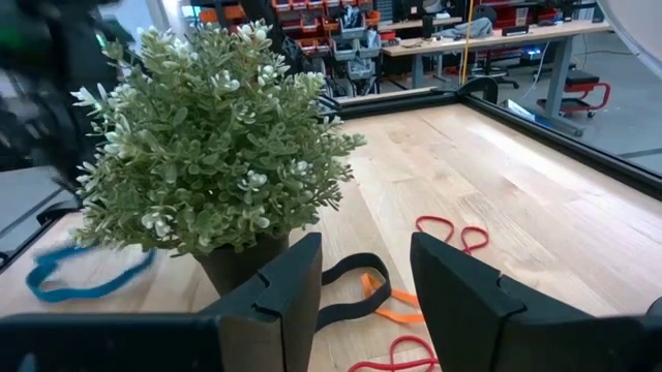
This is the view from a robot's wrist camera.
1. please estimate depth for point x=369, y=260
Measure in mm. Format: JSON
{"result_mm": 311}
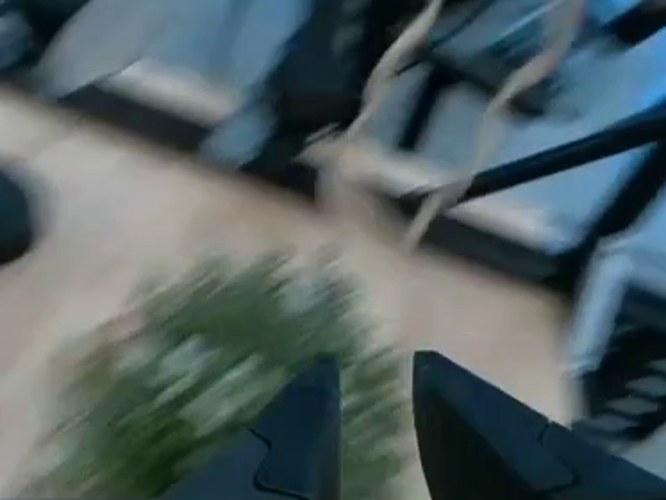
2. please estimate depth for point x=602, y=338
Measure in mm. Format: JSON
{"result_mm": 695}
